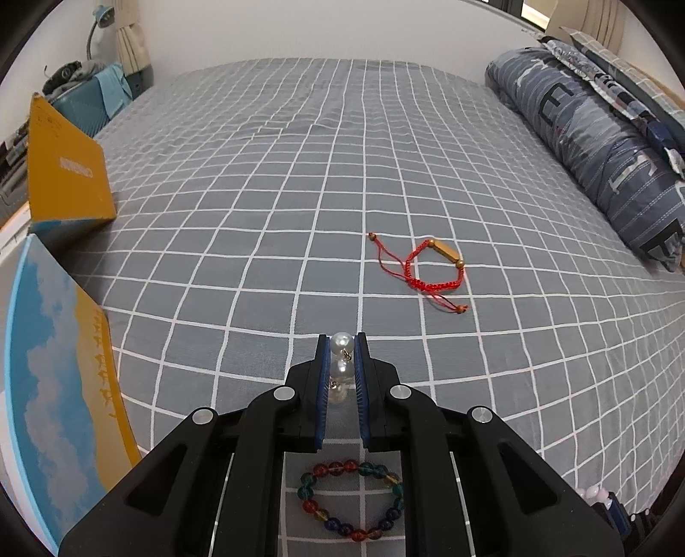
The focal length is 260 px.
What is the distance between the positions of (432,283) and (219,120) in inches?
22.40

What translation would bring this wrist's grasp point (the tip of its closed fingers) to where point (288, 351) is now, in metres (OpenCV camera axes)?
(-0.037, 0.014, 0.048)

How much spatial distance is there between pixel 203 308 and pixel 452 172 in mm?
392

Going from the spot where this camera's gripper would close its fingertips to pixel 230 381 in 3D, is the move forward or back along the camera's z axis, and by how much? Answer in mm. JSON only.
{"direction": "forward", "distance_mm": 30}

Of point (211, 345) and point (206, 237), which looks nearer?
point (211, 345)

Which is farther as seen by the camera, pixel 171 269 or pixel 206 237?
pixel 206 237

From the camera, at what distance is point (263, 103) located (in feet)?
1.727

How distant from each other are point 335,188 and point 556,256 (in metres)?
0.306

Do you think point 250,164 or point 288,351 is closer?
point 288,351

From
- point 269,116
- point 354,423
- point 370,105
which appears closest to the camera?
point 354,423

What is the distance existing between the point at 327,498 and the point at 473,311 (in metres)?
0.185

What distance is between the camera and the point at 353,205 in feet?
0.937

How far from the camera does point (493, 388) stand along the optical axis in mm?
166

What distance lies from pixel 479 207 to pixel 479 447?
329mm

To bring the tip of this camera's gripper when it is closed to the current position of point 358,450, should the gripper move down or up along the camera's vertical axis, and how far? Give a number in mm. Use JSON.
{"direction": "down", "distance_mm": 72}

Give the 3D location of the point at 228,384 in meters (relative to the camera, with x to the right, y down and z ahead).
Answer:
(-0.078, 0.071, 0.160)

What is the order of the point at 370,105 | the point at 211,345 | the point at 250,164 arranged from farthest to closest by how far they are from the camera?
the point at 370,105 > the point at 250,164 > the point at 211,345

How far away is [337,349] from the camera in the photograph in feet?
0.394

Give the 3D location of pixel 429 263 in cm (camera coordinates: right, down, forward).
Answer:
(8.3, -1.7, 23.6)

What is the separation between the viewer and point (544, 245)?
0.272m

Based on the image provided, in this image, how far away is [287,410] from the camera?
2.81 inches

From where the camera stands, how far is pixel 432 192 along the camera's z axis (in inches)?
12.53

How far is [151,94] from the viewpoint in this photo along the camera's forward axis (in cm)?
61.5

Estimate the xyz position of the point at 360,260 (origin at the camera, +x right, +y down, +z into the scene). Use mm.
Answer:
(17, -19, 234)

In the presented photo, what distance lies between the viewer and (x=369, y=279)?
8.71 inches

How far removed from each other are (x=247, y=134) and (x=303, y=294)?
38.1 cm

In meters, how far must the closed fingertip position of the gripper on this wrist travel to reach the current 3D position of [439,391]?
0.089
